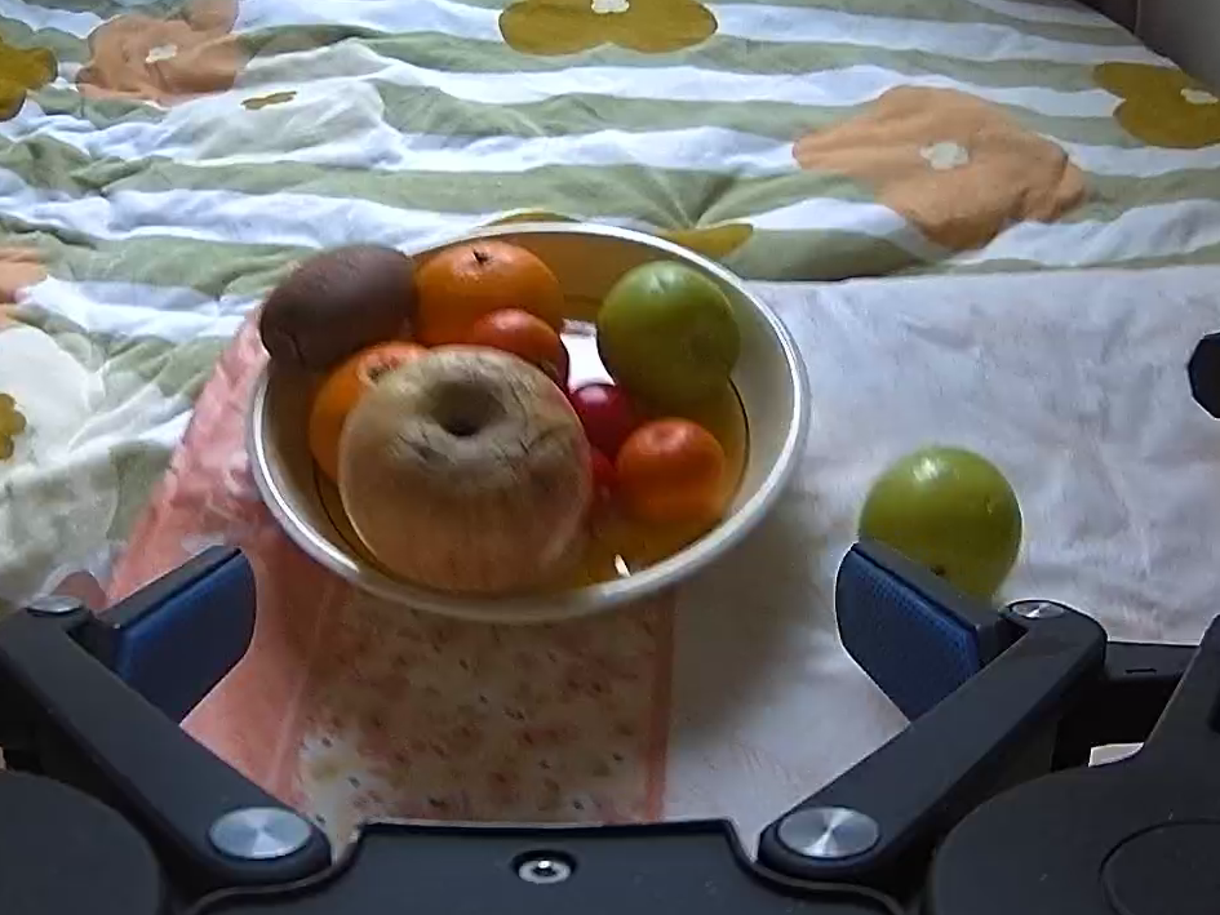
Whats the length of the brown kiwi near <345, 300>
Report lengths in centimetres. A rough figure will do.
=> 6
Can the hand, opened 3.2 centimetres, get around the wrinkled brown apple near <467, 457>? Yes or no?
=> No
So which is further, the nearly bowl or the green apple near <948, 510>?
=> nearly bowl
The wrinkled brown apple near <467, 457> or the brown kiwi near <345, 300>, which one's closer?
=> wrinkled brown apple
